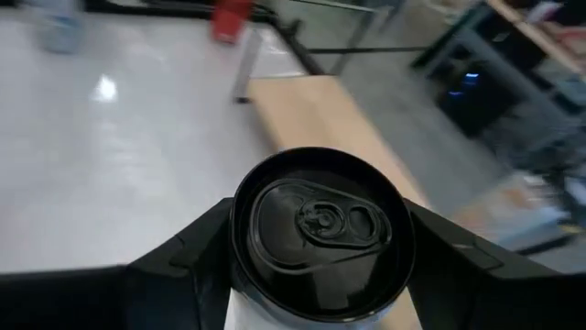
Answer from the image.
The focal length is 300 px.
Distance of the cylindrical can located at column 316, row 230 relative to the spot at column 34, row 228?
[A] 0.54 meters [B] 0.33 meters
[B] 0.33 meters

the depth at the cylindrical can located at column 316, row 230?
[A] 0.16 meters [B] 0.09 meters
[B] 0.09 meters

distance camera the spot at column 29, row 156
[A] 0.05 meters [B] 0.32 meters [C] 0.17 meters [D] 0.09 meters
[B] 0.32 meters

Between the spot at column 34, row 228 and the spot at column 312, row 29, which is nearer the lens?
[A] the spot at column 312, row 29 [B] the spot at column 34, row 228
[B] the spot at column 34, row 228

